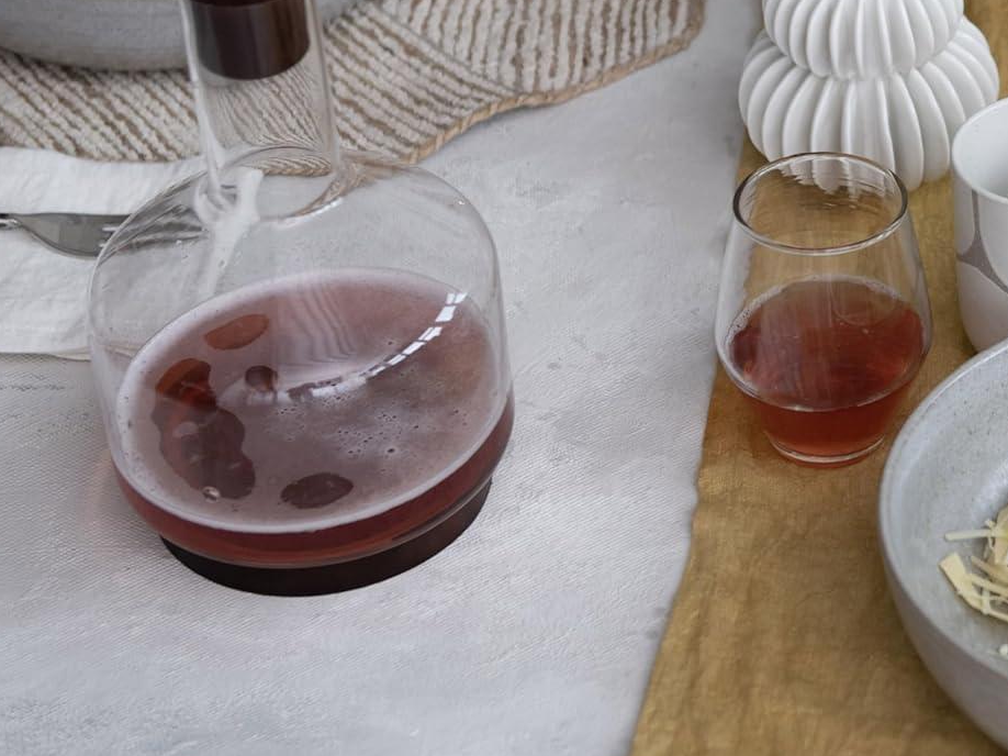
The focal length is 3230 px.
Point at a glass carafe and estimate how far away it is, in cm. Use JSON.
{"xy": [294, 298], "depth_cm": 113.2}
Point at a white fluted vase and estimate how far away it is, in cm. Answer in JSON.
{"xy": [866, 51], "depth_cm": 126.3}
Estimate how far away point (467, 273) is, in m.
1.152
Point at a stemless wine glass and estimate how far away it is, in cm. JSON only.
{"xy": [824, 304], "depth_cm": 112.8}
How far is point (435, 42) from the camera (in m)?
1.415
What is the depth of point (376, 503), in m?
1.113
